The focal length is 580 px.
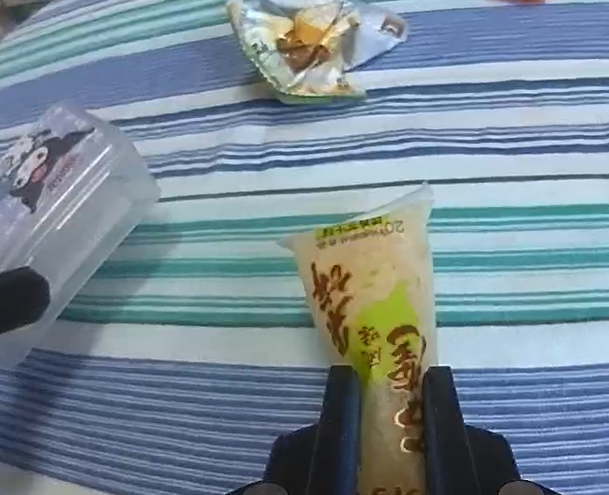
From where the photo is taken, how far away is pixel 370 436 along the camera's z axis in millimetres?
111

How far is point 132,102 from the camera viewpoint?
0.310 metres

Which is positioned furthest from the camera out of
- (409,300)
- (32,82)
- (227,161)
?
(32,82)

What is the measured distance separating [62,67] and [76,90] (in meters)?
0.046

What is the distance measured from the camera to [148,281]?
229mm

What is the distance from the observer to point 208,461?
0.579 ft

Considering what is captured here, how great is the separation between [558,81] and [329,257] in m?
0.161

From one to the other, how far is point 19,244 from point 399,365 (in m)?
0.125

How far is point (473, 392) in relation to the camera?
0.543 ft

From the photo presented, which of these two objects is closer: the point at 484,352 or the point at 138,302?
the point at 484,352

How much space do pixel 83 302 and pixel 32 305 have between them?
2.58 inches

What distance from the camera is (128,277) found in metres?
0.233

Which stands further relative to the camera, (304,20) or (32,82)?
(32,82)

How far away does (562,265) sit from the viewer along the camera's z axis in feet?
0.593

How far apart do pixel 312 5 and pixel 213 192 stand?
9.7 cm

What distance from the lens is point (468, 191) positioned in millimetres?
210

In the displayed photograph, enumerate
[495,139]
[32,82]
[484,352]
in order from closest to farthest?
[484,352] → [495,139] → [32,82]

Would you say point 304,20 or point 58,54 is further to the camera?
point 58,54

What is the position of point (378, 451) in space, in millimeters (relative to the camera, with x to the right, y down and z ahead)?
(14, 41, 109)

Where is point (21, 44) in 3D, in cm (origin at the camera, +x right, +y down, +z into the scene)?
(-24.3, -16.5, 42.1)

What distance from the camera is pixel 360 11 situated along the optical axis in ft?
0.829

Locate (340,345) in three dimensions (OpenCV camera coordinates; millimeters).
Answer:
(8, 22, 126)

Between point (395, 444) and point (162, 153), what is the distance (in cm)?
20.5
